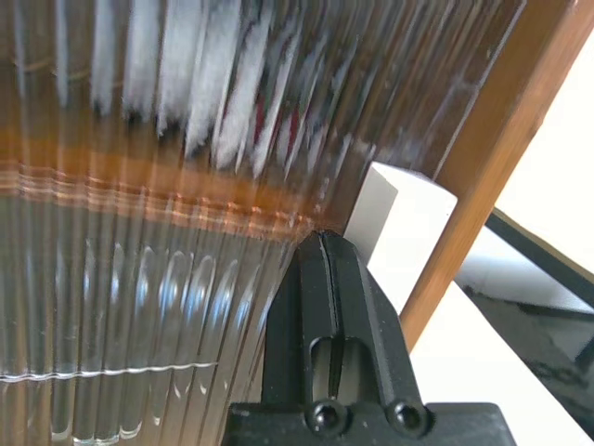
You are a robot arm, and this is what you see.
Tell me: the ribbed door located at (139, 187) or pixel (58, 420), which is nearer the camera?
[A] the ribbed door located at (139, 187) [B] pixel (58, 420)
[A]
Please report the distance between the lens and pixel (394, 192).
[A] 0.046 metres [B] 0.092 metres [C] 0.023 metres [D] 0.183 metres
[B]
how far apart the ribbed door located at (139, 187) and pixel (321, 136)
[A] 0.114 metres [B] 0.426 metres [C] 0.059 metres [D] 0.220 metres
[C]
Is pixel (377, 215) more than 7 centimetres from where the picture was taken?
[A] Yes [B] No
[A]
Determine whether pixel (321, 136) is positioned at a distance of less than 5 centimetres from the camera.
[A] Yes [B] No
[B]
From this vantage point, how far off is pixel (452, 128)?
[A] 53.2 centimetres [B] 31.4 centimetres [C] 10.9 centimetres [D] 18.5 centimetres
[C]
